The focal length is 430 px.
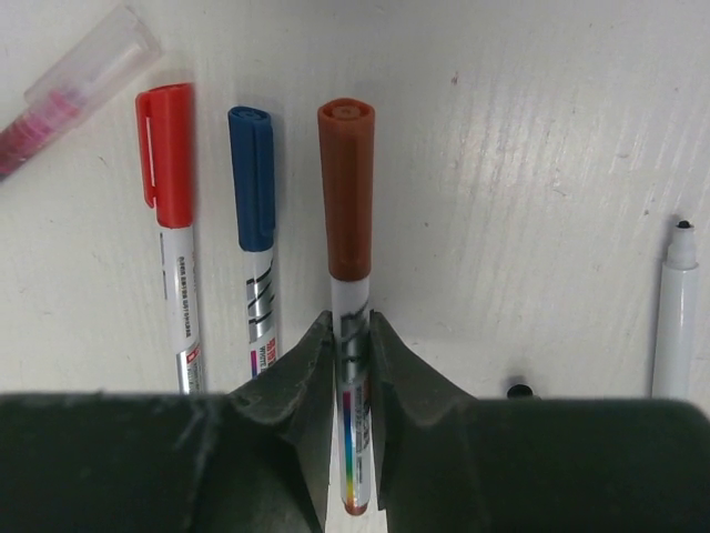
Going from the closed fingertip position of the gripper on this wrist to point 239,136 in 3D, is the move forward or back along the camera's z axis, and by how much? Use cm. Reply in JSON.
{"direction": "back", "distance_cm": 2.9}

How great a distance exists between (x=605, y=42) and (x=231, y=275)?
13.0cm

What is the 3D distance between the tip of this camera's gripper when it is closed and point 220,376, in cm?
5.9

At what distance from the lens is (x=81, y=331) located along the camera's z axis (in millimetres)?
165

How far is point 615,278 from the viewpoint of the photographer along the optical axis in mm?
137

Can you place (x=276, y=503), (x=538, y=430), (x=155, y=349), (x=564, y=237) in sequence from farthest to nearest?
(x=155, y=349) > (x=564, y=237) > (x=276, y=503) > (x=538, y=430)

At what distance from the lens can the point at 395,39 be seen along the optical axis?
0.116 meters

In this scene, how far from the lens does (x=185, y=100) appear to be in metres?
0.122

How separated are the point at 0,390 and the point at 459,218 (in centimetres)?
19.9

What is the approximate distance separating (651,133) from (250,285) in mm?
126

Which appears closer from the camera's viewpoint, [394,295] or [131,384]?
[394,295]

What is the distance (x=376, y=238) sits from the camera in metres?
0.139

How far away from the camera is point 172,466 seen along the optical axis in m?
0.031

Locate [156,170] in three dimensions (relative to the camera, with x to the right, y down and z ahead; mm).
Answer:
(-59, -29, 126)

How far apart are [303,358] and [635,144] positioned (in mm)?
109

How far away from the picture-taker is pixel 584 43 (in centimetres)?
11.3

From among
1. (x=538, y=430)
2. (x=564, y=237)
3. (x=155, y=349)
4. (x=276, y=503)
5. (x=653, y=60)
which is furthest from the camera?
(x=155, y=349)

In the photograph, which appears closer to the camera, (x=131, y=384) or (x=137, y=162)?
(x=137, y=162)

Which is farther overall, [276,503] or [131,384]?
[131,384]

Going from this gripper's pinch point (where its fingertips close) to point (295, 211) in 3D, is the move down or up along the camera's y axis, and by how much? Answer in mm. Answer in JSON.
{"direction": "up", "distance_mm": 36}

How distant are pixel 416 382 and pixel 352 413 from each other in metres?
0.051

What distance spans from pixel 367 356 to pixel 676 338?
4.08 inches

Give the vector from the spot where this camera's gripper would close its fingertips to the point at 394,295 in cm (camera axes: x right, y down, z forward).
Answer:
(1.4, -0.9, -0.3)

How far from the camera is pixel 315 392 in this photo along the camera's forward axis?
7.9 cm

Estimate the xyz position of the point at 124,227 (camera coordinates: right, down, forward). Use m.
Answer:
(-0.079, -0.014, 0.145)

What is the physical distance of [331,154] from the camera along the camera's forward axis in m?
0.091

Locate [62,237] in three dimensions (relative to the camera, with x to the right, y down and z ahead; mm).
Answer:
(-103, -11, 149)
